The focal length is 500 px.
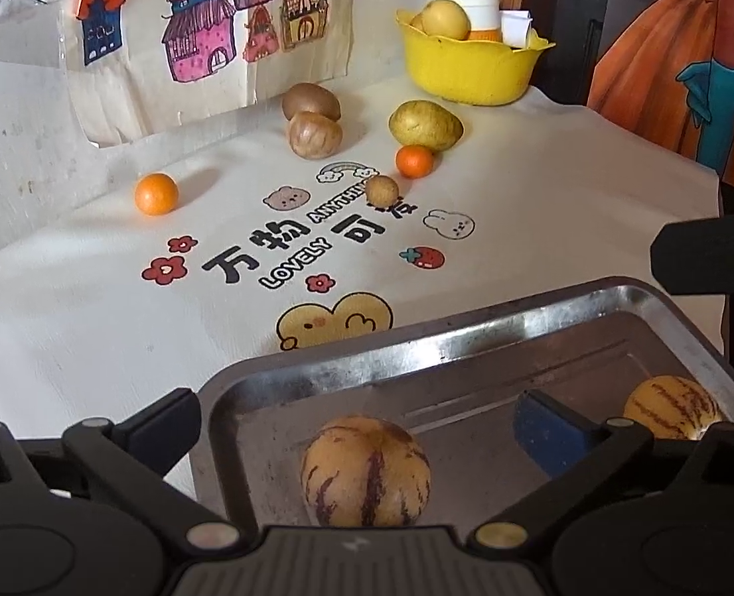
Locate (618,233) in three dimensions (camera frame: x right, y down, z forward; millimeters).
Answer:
(225, -56, 397)

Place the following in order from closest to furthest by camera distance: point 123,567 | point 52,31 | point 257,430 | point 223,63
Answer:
point 123,567, point 257,430, point 52,31, point 223,63

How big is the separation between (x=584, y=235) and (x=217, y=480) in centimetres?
34.3

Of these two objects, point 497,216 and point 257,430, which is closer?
point 257,430

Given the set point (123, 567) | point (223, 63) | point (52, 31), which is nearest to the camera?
point (123, 567)

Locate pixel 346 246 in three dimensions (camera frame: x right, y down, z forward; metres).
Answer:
(-0.015, -0.037, 0.354)

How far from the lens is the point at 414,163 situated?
1.404ft

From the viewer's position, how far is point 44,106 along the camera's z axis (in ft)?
0.99

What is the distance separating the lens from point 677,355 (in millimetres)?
276

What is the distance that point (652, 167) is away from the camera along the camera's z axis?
20.65 inches

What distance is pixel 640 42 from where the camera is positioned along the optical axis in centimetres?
70.9

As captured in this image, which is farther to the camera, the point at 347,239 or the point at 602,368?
the point at 347,239

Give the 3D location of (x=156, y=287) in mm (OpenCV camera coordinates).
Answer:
(-138, -6, 303)

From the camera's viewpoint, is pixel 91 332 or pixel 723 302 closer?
pixel 91 332

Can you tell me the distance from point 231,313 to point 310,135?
20.8 cm

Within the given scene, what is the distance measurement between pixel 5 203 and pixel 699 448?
432mm

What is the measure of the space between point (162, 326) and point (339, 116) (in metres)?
0.33

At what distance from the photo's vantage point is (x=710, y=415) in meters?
0.18

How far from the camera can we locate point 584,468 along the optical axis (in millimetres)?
78

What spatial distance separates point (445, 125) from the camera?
1.487ft

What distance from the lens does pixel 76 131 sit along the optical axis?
33.7 centimetres

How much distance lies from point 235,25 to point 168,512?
1.506ft

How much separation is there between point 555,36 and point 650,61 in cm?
19.0
